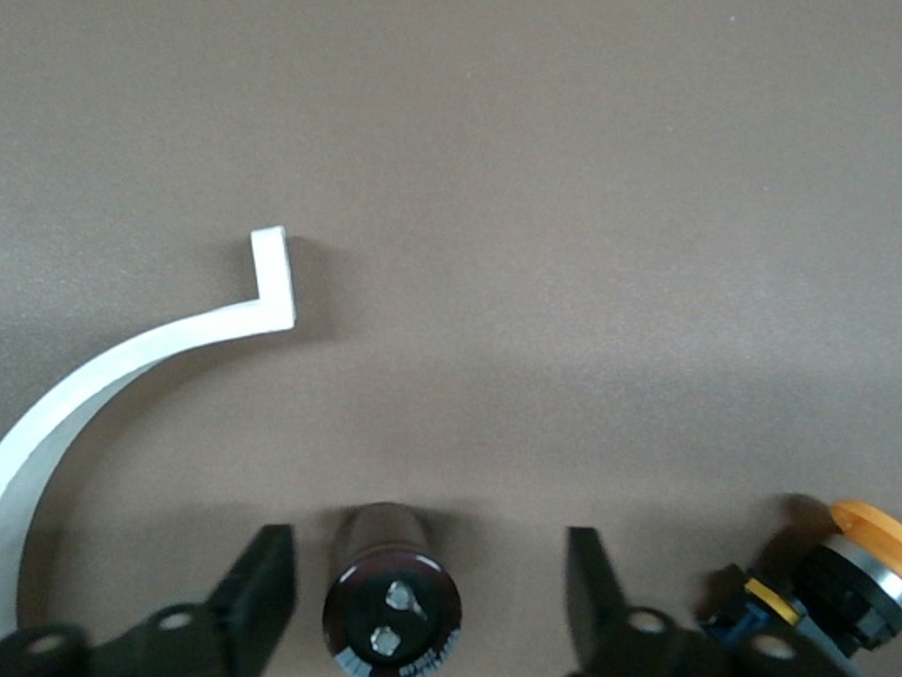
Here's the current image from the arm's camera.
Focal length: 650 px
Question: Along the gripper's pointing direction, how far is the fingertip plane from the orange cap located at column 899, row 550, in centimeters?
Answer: 2.3 cm

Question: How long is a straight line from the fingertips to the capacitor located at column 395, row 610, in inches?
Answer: 1.3 in

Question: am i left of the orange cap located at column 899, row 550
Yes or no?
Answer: yes

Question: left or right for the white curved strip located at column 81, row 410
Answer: left

